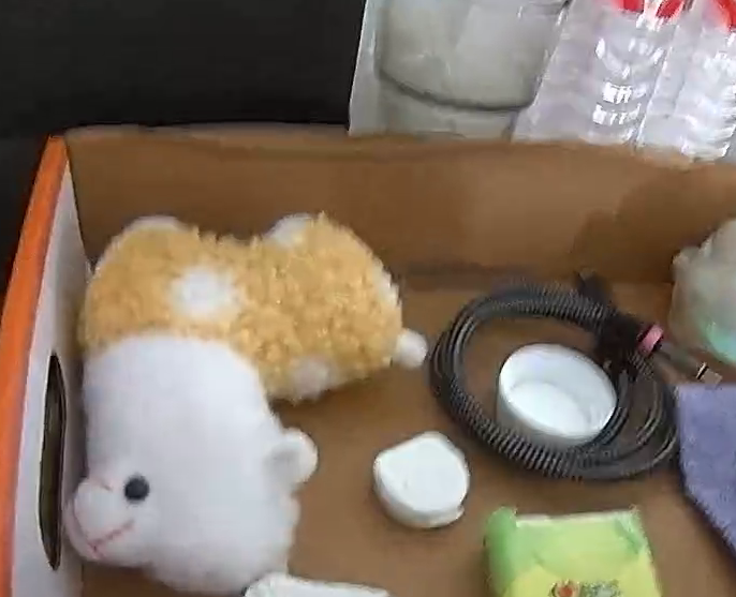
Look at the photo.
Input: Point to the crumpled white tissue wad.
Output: I don't see a crumpled white tissue wad.
Input: So how far away from us is the cardboard box at (37, 421) in this picture? Measure in m.
Output: 0.185 m
Input: Please report the distance between the lens and the point at (209, 64). Measure in m.
Output: 0.273 m
